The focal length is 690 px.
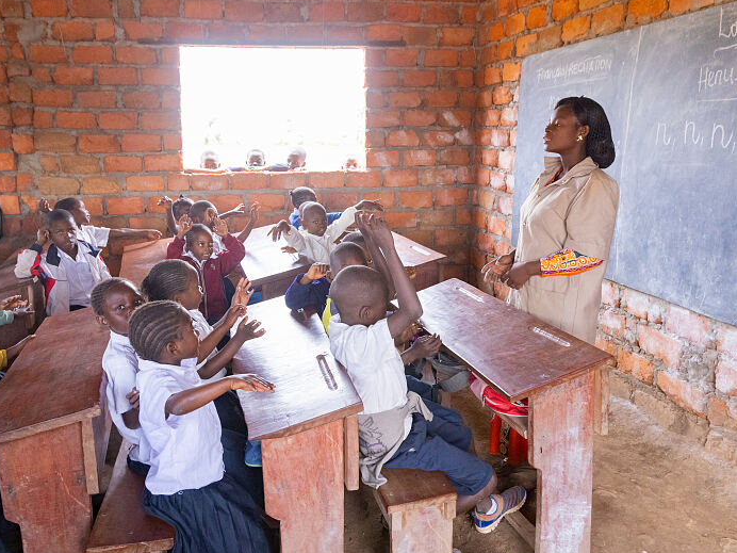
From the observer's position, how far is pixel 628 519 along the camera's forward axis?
8.72ft

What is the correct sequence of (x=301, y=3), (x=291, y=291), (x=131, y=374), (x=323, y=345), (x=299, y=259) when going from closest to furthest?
(x=131, y=374) < (x=323, y=345) < (x=291, y=291) < (x=299, y=259) < (x=301, y=3)

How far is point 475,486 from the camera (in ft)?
7.33

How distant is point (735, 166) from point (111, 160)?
13.0 ft

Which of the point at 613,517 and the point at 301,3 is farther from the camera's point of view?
the point at 301,3

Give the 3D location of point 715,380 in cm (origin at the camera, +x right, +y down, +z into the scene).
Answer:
(154, 47, 314)

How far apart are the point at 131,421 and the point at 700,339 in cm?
255

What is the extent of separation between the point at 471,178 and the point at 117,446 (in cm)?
349

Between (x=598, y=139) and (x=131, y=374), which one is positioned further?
(x=598, y=139)

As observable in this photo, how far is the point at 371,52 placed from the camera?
5261 mm

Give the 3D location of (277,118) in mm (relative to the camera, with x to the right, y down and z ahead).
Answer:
(-1073, -1828, 8084)

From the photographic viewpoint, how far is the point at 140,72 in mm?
4907

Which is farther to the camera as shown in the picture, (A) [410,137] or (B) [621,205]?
(A) [410,137]

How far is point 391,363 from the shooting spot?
207 cm

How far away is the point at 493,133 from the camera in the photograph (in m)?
5.27

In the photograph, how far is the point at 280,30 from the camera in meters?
5.07

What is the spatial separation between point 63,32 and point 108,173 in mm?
978

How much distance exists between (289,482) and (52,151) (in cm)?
394

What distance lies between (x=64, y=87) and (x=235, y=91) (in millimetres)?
1749

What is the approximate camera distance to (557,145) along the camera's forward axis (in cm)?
260

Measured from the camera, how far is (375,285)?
1.99m

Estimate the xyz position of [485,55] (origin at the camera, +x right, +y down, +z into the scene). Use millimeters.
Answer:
(866, -1647, 5334)

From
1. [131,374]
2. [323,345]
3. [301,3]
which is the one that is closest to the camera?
[131,374]
